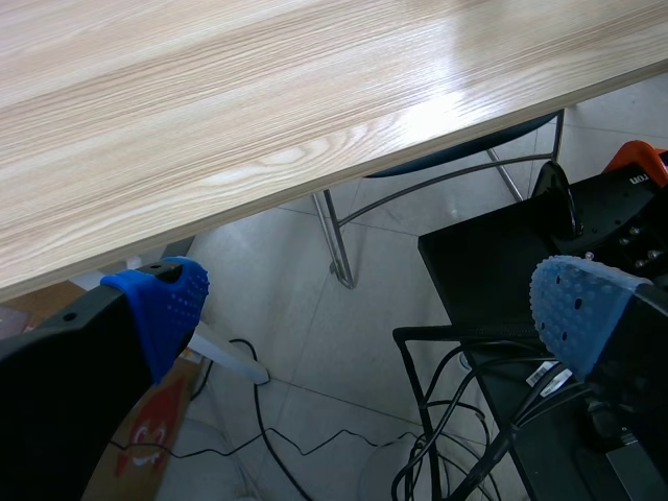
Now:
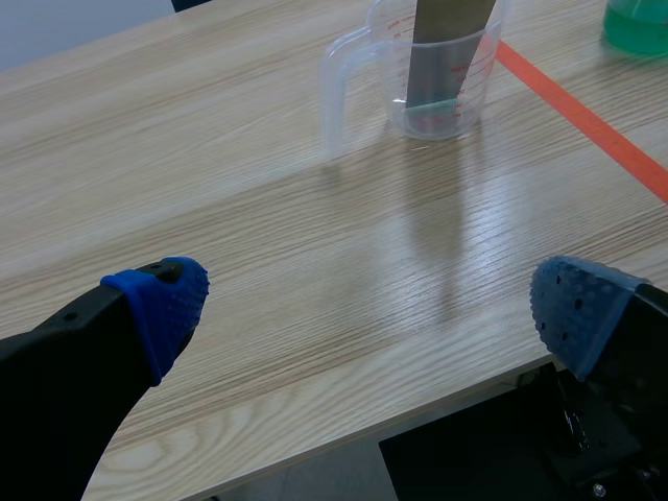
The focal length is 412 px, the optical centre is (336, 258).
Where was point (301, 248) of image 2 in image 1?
[389, 32]
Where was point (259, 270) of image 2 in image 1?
[357, 46]
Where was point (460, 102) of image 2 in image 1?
out of view
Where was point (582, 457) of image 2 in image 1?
[578, 239]
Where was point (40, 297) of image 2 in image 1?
[173, 72]
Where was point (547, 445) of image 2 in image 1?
[552, 233]
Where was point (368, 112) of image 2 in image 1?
out of view
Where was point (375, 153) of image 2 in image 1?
out of view
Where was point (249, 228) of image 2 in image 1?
[344, 19]
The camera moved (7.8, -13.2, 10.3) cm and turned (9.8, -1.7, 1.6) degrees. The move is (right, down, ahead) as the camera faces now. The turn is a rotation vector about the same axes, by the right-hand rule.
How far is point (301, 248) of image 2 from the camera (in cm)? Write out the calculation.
In image 1: (389, 32)
Lens distortion: small
Corrected for the turn = (389, 32) rotated by (-9.8, 1.7, -1.6) degrees = (392, 114)
Disparity in y = 114 - 248 = -134 px
Pixels from centre = 114 - 258 = -144 px
Depth = (focal length × move down - pixels from centre × move ahead) / disparity = (412 × (-13.2) - (-144) × 10.3) / (-134) = (-5438.4 - (-1483.2)) / (-134) = -3955.2 / (-134) = 29.5 cm
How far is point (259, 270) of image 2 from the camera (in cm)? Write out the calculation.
In image 1: (357, 46)
Lens distortion: small
Corrected for the turn = (357, 46) rotated by (-9.8, 1.7, -1.6) degrees = (363, 128)
Disparity in y = 128 - 270 = -142 px
Pixels from centre = 128 - 258 = -130 px
Depth = (focal length × move down - pixels from centre × move ahead) / disparity = (412 × (-13.2) - (-130) × 10.3) / (-142) = (-5438.4 - (-1339)) / (-142) = -4099.4 / (-142) = 28.9 cm
